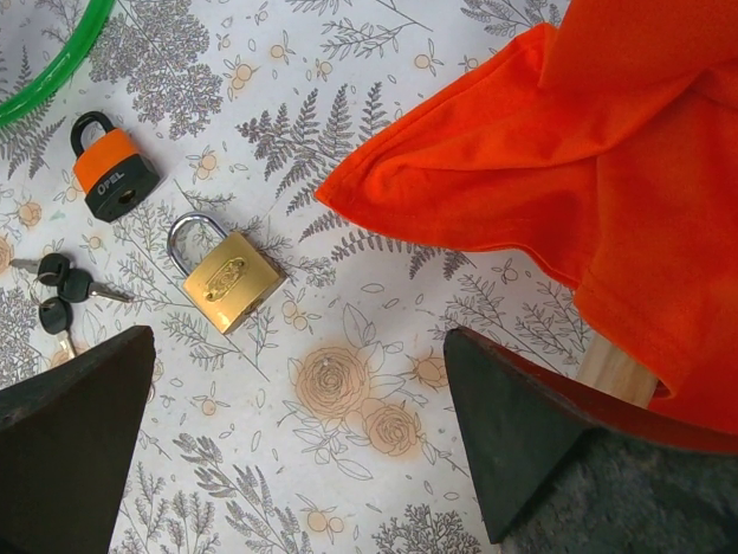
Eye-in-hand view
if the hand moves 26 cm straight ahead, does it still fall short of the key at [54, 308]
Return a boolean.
false
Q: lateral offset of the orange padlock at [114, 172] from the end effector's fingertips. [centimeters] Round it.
left by 11 cm
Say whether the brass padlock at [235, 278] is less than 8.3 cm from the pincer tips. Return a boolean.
false
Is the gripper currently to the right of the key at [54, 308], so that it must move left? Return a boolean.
true
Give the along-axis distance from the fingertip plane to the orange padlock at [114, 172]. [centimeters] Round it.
16 cm
